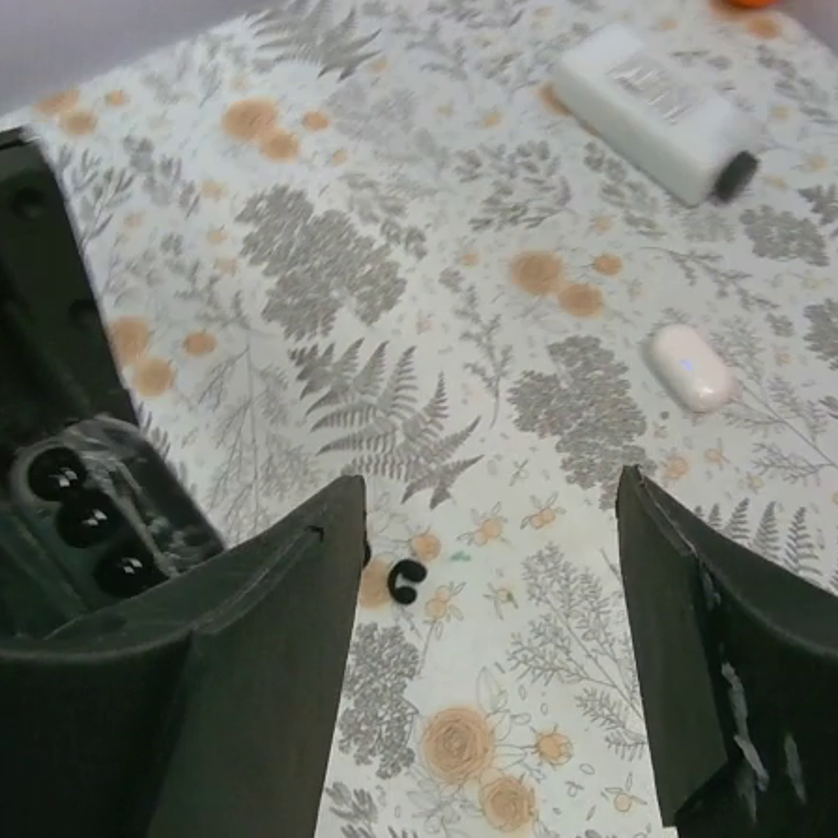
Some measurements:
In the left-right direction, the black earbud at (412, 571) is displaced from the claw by 52 mm to the left.
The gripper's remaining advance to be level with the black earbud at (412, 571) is 127 mm.
